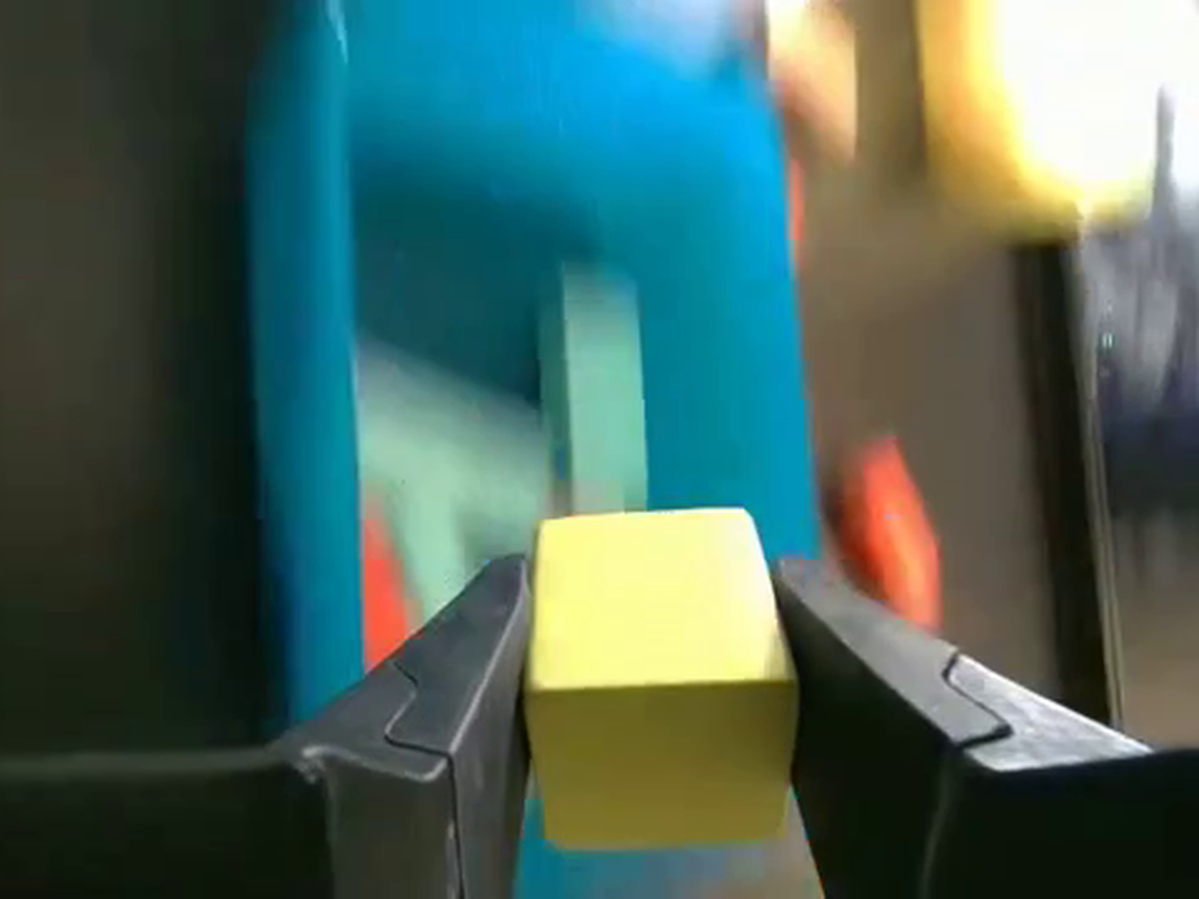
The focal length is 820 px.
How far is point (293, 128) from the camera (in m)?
0.151
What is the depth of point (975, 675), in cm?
7.1
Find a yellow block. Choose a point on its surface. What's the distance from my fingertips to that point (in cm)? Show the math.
Where the fingertips would meet: pixel (659, 588), depth: about 10.9 cm
Yellow block: pixel (658, 673), depth: about 8.3 cm
Forward = object depth - fingertip depth = 8.3 - 10.9 = -2.6 cm
Right of the fingertips: about -0.3 cm
Down from the fingertips: about 0.4 cm
Straight-line distance = sqrt(forward^2 + right^2 + down^2) = sqrt((-2.6)^2 + (-0.3)^2 + 0.4^2) = 2.6 cm
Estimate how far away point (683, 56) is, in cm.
19.9
